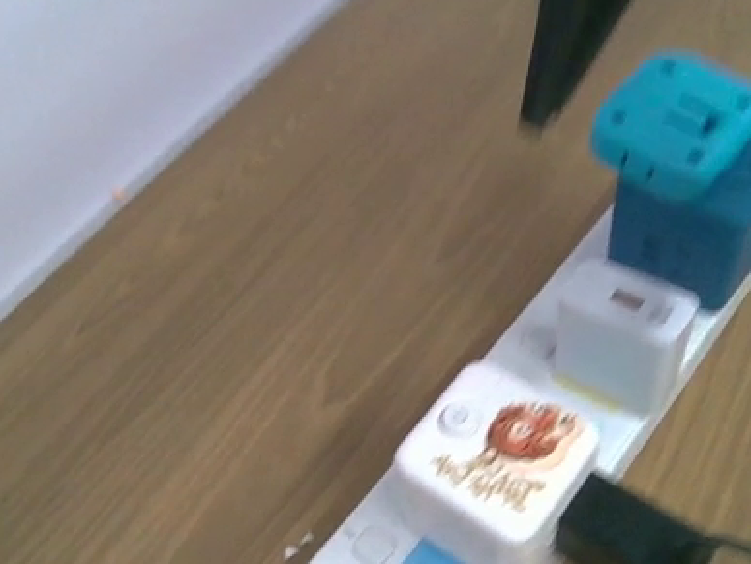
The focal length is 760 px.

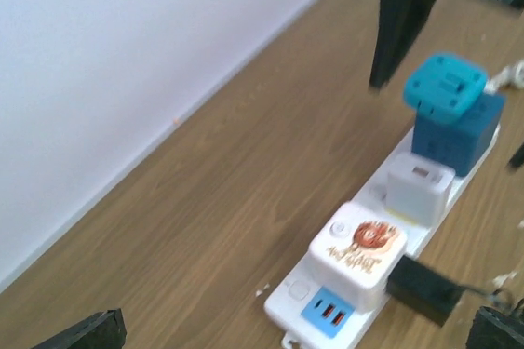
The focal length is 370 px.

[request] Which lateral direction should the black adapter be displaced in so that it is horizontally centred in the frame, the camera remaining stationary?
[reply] left
